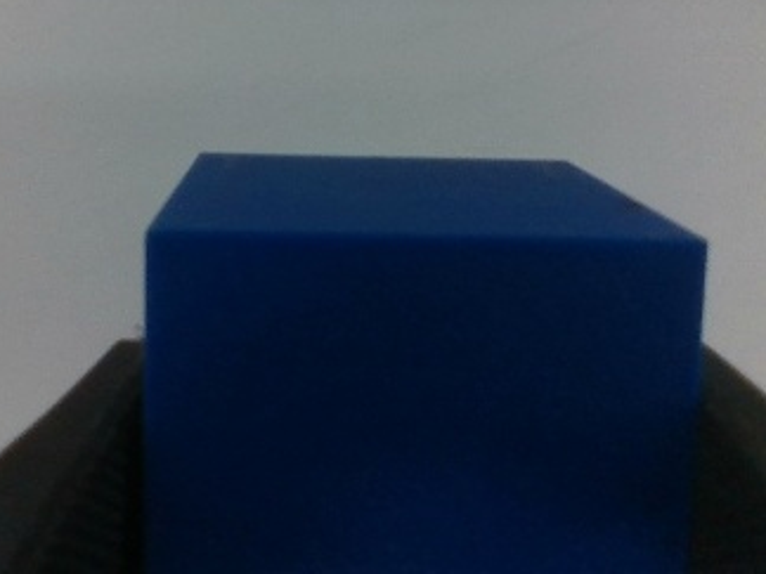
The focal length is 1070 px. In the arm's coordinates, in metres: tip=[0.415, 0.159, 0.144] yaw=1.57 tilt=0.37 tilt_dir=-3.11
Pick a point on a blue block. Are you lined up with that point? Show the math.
Blue block: pixel (424, 364)
Where the gripper would land: (400, 431)
Error right in the image ≈ 0.003 m
Error up in the image ≈ 0.008 m
Image right, in the arm's axes = (cos(yaw), sin(yaw)) = (cos(1.57), sin(1.57)) = (0.001, 1.000)
Image up, in the arm's axes = (-sin(yaw), cos(yaw)) = (-1.000, 0.001)
Move = error right × image right + error up × image up = 0.003 × (0.001, 1.000) + 0.008 × (-1.000, 0.001) = (-0.008, 0.003) m
Goal = tip + move = (0.415, 0.159) + (-0.008, 0.003) = (0.407, 0.162) m
Distance to move = √((-0.008)² + 0.003²) = 0.009 m
Lined up (within 0.02 m)? 0.009 < 0.02, so yes
